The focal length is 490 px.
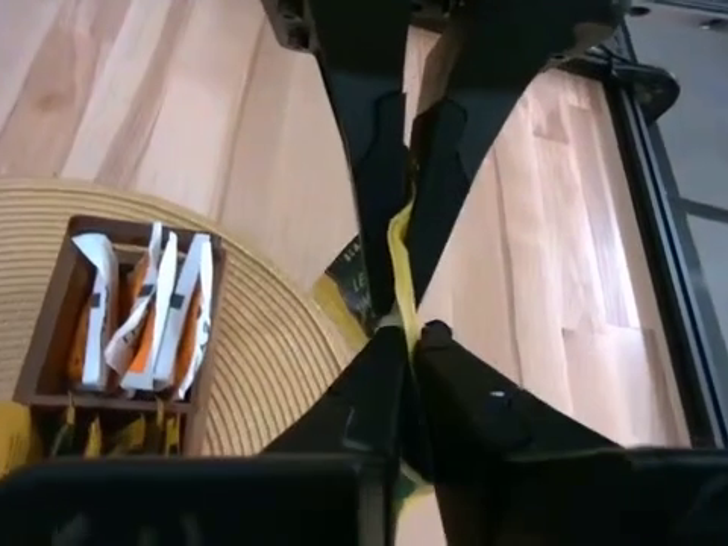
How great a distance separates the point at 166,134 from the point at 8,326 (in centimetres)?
15.7

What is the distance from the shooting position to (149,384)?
19.5cm

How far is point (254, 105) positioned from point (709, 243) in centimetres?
195.2

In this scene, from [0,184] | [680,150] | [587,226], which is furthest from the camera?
[680,150]

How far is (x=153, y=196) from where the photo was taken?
0.316 metres

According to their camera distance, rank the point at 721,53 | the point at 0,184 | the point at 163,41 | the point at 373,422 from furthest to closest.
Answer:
the point at 721,53 > the point at 163,41 > the point at 0,184 > the point at 373,422

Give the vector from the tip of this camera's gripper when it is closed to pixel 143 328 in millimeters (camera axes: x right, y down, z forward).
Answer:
(-103, 5, 95)

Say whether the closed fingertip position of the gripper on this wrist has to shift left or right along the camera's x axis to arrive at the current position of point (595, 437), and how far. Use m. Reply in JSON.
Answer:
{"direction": "right", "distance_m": 0.017}

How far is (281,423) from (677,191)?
2.031 meters

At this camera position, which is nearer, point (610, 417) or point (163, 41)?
point (610, 417)

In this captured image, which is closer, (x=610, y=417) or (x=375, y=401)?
(x=375, y=401)

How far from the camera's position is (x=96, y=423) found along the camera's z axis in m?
0.196

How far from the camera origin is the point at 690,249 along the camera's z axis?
173.6 centimetres

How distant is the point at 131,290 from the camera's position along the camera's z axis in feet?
0.697

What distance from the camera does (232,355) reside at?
28.6cm

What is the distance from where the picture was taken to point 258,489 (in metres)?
0.035

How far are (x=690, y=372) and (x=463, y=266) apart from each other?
0.190 metres

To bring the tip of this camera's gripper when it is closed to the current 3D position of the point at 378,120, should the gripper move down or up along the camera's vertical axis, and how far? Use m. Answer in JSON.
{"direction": "up", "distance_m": 0.050}

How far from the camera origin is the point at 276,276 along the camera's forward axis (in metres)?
0.315

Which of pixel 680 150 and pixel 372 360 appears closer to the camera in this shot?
pixel 372 360

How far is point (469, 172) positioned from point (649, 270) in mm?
376

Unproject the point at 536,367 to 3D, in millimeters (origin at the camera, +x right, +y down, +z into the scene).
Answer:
(120, 66, 342)

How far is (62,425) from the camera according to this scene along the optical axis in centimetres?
19.4

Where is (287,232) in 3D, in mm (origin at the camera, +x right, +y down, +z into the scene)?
(-52, -27, 333)

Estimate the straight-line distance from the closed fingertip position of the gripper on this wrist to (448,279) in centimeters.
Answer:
24.9

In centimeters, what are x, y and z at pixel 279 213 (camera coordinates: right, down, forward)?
(-5.8, -4.1, 33.9)

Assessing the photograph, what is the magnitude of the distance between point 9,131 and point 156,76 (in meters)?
0.103
